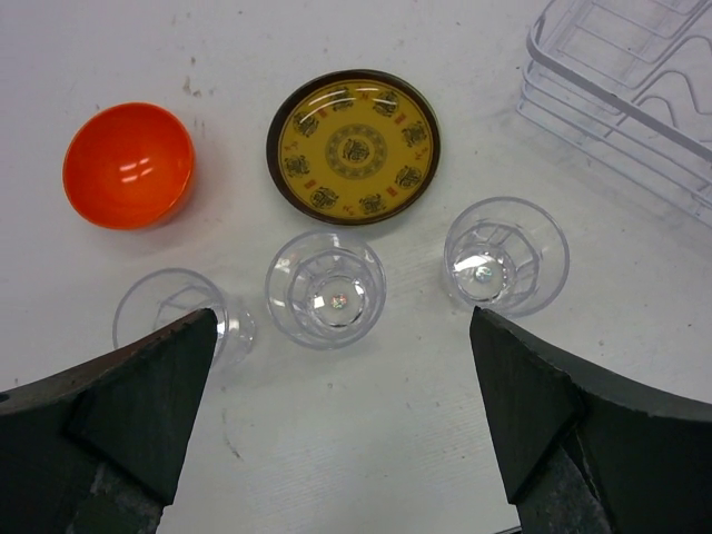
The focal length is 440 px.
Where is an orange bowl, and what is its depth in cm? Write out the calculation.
Pixel: (129, 160)
Edge pixels: (129, 104), (129, 229)
Size in the image = 229 - 104 = 125 px
Actual size ~ 11.0 cm
Depth = focal length * actual size / size in the image = 440 * 11.0 / 125 = 38.7 cm
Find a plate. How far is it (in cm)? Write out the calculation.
Pixel: (354, 138)
Edge pixels: (267, 147), (439, 147)
Size in the image = 439 - 267 = 172 px
Actual size ~ 15.1 cm
Depth = focal length * actual size / size in the image = 440 * 15.1 / 172 = 38.6 cm
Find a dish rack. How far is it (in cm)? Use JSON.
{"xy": [612, 49], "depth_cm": 40.9}
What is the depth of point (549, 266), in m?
0.322
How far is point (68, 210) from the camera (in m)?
0.413
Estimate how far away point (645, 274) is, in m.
0.369
